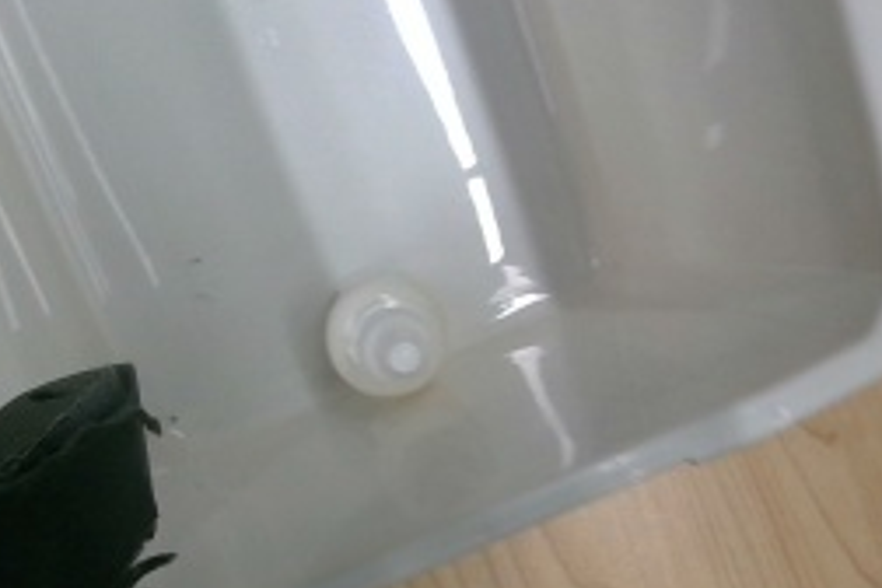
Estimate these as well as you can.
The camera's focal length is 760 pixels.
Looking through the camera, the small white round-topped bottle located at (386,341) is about 23.4cm away.
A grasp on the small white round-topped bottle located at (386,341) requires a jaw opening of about 3.5cm.
